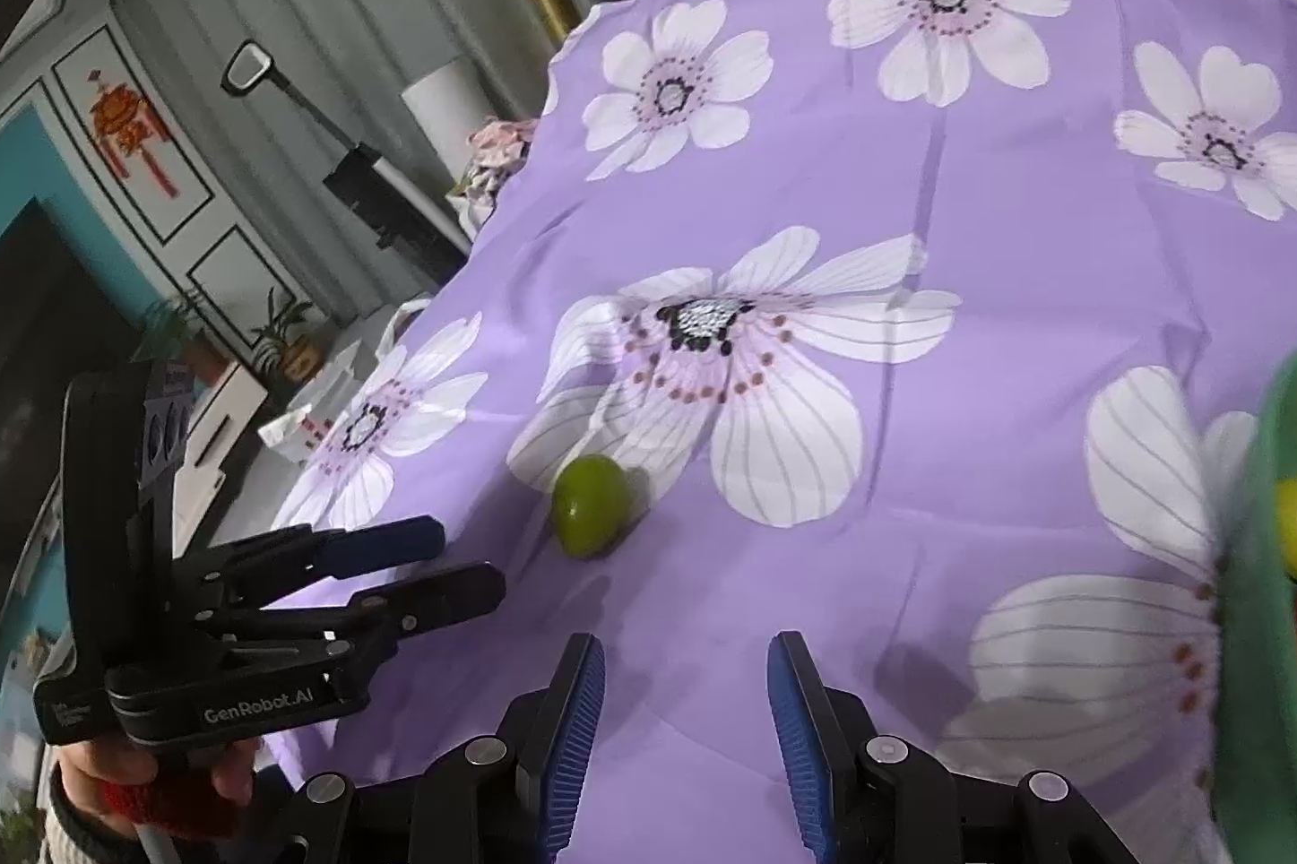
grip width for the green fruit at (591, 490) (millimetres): 33
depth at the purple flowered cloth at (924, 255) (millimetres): 253
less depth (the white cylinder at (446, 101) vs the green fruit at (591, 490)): green fruit
